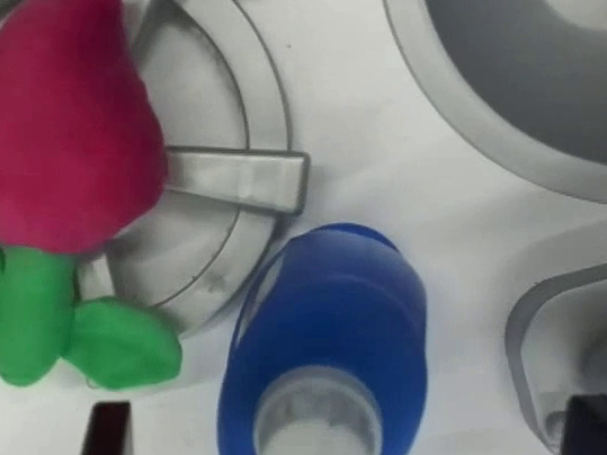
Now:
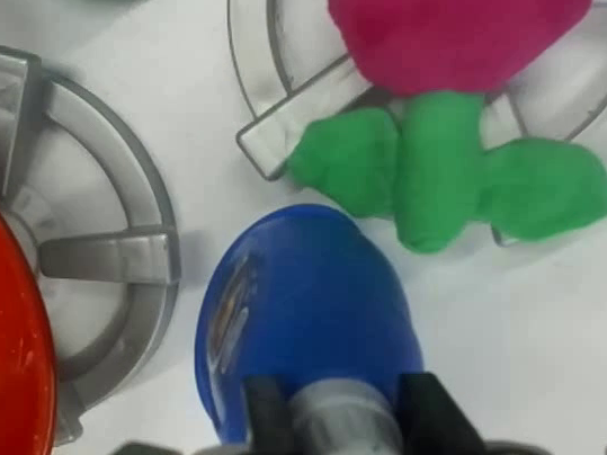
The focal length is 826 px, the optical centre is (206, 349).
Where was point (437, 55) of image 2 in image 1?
[21, 218]
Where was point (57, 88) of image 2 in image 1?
out of view
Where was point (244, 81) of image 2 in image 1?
out of view
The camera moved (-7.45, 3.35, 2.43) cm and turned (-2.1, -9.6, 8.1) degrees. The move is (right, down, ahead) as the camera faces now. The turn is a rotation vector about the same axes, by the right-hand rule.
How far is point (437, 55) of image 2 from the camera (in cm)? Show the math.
Match in image 1: (21, 218)
Lens distortion: small
Corrected for the turn = (21, 218) rotated by (2.1, 9.6, -8.1) degrees = (143, 208)
Shift in x = 143 - 437 = -294 px
Pixels from centre = 143 - 206 = -63 px
Depth = (focal length · move right - pixels from centre · move ahead) / shift = (826 · (-7.45) - (-63) · 2.43) / (-294) = (-6153.7 - (-153.09)) / (-294) = -6000.61 / (-294) = 20.4 cm
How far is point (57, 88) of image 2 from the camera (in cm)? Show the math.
Match in image 1: out of view, so can't triangulate
Estimated depth ≈ 28.1 cm
